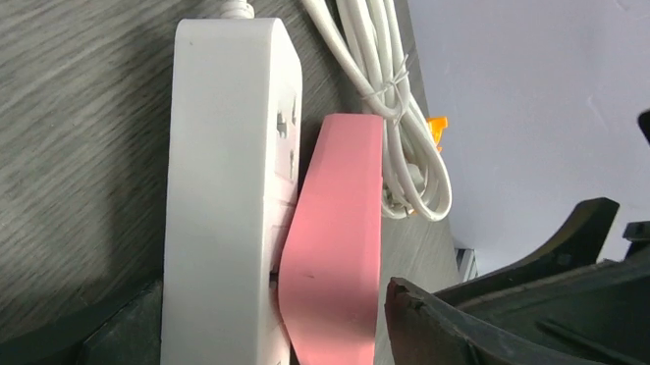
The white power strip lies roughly seven centimetres from the fingertips.
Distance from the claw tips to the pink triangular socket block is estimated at two centimetres.
